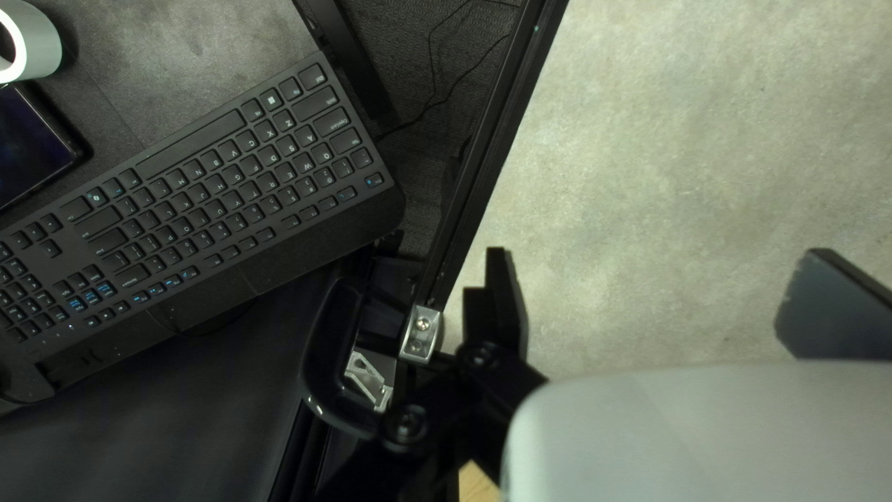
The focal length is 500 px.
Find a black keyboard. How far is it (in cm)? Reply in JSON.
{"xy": [271, 164], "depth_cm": 44.0}
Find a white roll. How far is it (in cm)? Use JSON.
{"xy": [26, 23], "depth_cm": 38.2}
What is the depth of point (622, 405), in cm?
7.5
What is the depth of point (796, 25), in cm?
25.1
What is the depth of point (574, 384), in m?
0.080
